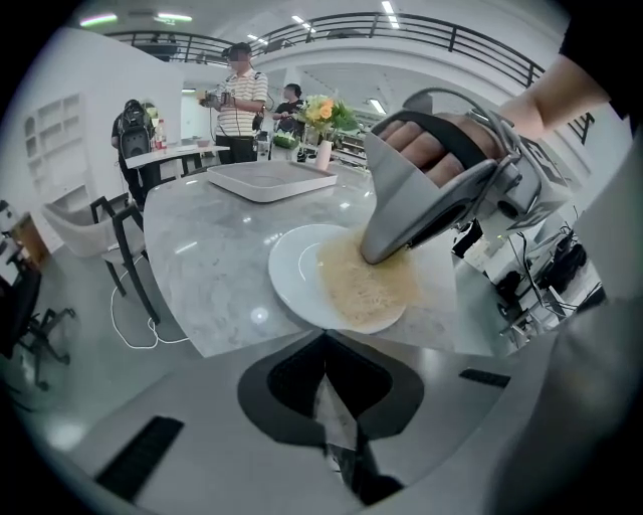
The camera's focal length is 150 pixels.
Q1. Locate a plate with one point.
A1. (299,270)

